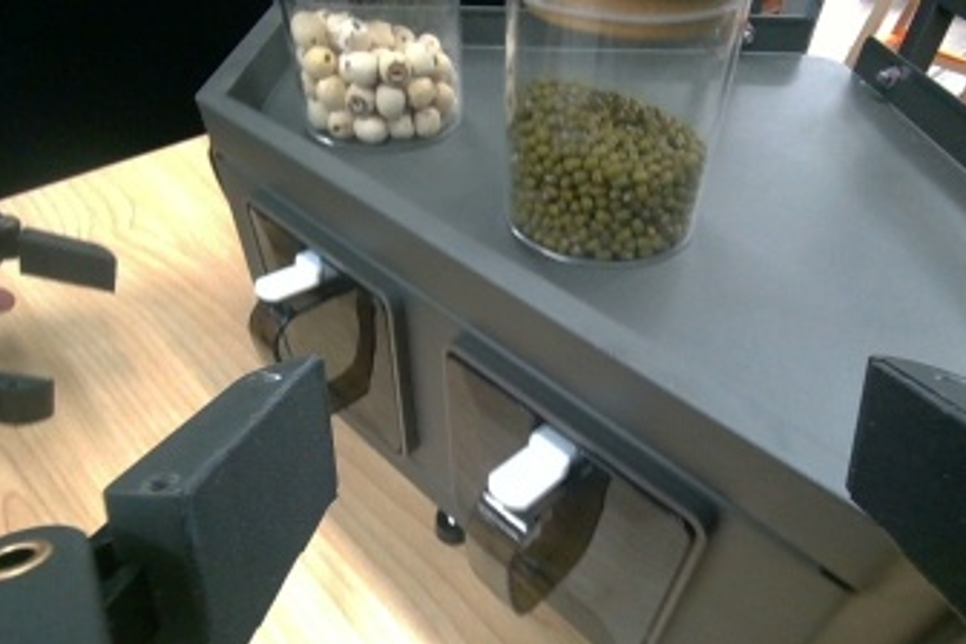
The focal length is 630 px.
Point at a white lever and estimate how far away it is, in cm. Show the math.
Pixel: (530, 475)
Endpoints: (502, 501), (565, 438)
Size in pixels = sqrt((565 - 502)^2 + (501 - 438)^2) = 89 px
True size: about 2.2 cm
Depth = focal length * true size / size in pixels = 630 * 2.2 / 89 = 15.6 cm
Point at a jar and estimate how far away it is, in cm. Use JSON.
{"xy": [619, 64], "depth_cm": 15.9}
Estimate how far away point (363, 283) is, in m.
0.191
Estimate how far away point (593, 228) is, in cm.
18.6
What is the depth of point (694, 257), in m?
0.204
